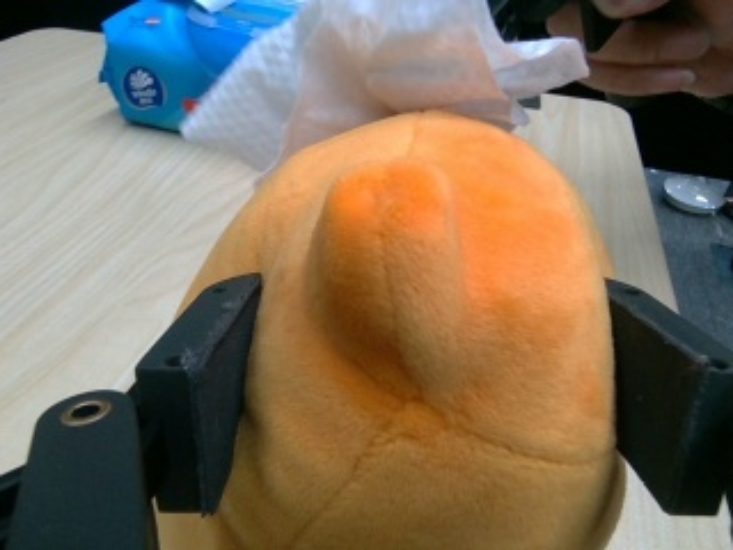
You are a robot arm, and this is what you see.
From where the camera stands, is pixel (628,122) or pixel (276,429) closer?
pixel (276,429)
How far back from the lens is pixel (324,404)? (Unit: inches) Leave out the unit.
2.9
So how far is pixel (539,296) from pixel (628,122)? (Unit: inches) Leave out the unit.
15.6
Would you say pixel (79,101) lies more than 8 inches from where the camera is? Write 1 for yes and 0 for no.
1
